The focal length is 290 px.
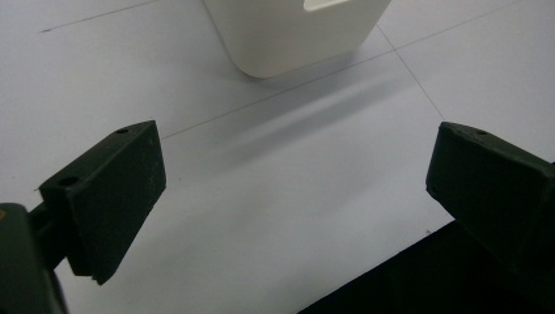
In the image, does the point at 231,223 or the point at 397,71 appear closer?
the point at 231,223

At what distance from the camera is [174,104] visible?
15.9cm

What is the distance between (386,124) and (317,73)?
0.052 meters

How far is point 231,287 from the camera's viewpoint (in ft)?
0.431

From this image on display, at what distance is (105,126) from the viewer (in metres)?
0.150

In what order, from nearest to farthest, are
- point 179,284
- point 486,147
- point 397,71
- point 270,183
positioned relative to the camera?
point 486,147, point 179,284, point 270,183, point 397,71

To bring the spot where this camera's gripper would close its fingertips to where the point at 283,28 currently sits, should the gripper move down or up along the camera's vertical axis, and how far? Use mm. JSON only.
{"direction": "up", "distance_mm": 52}

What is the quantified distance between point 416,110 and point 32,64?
0.225 m

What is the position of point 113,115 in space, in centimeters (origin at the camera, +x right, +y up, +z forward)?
(-8.9, 2.2, 15.2)

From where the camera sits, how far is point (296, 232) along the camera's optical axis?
143 millimetres

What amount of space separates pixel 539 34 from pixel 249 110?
0.728ft

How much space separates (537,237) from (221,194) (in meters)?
0.119

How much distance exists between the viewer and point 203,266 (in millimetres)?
133

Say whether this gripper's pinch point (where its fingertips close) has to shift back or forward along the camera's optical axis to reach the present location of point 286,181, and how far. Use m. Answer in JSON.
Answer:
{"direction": "forward", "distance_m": 0.044}

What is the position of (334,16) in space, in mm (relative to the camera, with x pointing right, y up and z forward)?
(26, 66, 132)

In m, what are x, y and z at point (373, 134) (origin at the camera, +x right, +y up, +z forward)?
(0.056, 0.014, 0.166)

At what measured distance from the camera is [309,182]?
0.152 metres

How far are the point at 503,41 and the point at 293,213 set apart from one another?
19.8 centimetres

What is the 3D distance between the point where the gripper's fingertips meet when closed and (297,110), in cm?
6.3

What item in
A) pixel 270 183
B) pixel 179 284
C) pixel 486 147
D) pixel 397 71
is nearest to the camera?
pixel 486 147

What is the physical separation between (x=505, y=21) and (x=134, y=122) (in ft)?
0.868

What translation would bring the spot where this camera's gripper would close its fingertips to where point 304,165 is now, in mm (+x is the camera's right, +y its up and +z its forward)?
(10, -9, 47)

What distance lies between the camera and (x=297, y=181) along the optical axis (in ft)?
0.499

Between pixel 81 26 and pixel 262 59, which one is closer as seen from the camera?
pixel 262 59

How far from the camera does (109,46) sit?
0.545 feet

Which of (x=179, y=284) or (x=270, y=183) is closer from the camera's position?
(x=179, y=284)

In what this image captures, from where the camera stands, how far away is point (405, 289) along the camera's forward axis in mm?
138
